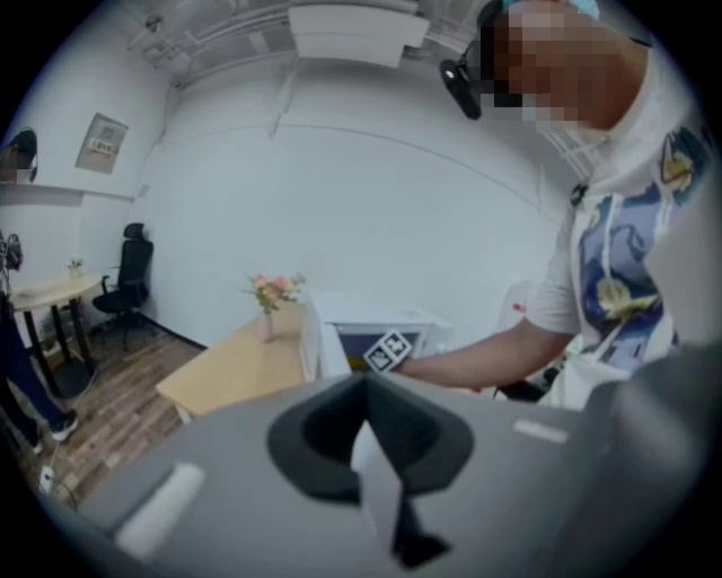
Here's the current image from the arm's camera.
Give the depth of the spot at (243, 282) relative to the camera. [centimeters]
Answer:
I'd estimate 118.3cm.
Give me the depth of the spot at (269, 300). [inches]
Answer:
It's roughly 21.1in from the lens.
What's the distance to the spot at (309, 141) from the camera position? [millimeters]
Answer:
Around 1032mm.
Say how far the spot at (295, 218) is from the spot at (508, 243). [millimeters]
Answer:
Somewhere around 1823mm.
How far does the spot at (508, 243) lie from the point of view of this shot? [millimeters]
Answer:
Maybe 1247mm.
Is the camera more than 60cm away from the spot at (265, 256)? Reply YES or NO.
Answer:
YES
